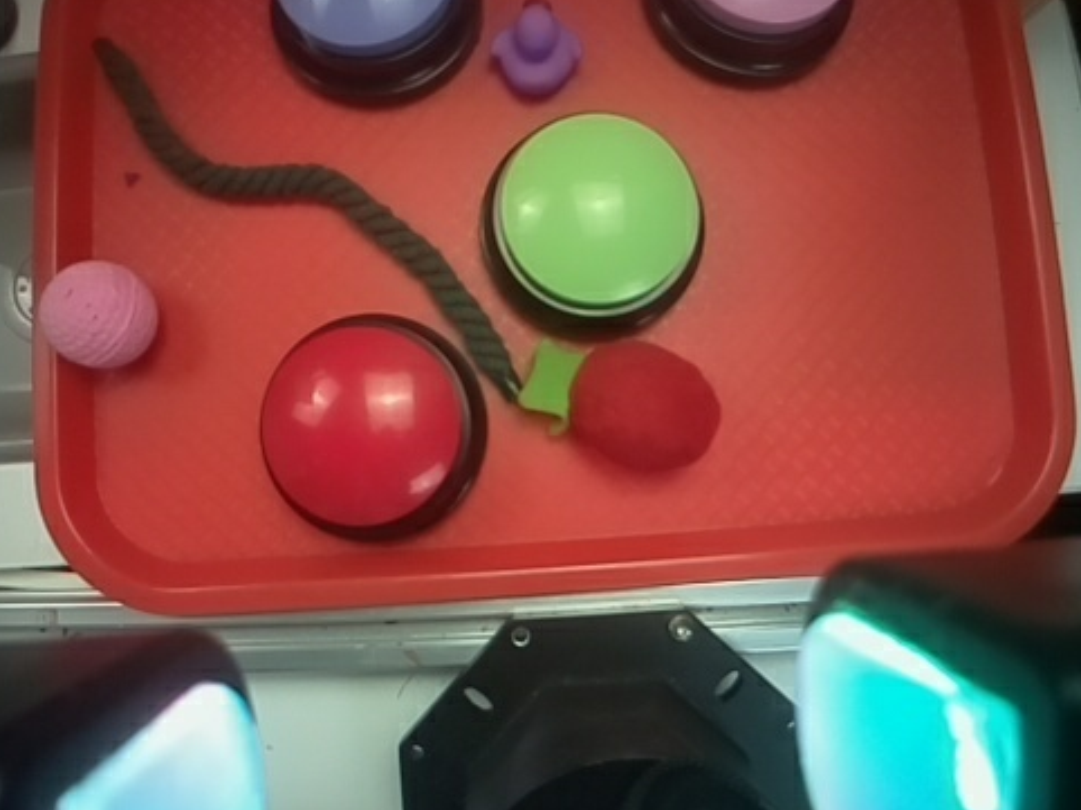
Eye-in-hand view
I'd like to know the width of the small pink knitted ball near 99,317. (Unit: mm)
That'd be about 42 mm.

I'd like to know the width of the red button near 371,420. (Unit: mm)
That'd be about 79 mm.

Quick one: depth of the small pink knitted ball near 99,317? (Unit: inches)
I'd say 10.1 in.

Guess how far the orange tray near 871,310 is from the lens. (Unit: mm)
I'd estimate 297 mm.

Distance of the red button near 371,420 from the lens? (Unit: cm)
Approximately 25.3 cm.

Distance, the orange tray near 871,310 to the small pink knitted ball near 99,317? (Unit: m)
Looks like 0.293 m.

